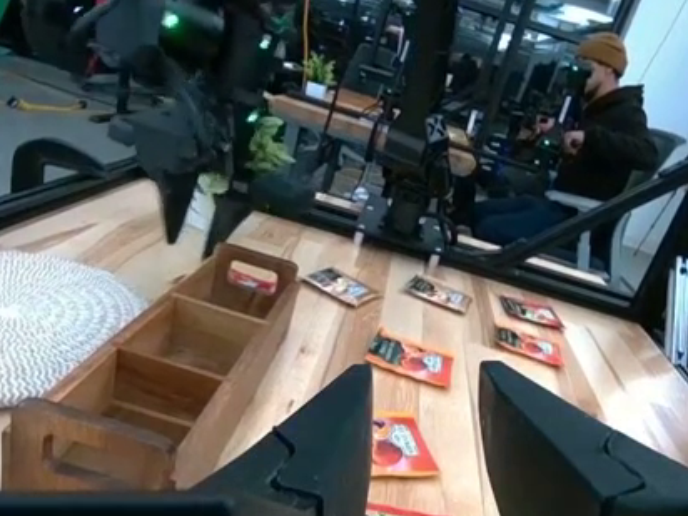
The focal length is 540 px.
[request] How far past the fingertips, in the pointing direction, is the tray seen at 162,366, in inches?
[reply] ~7.1 inches
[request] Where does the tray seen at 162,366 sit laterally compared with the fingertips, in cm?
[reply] 13.6 centimetres left
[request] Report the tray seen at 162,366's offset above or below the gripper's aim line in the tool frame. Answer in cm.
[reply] 8.8 centimetres down
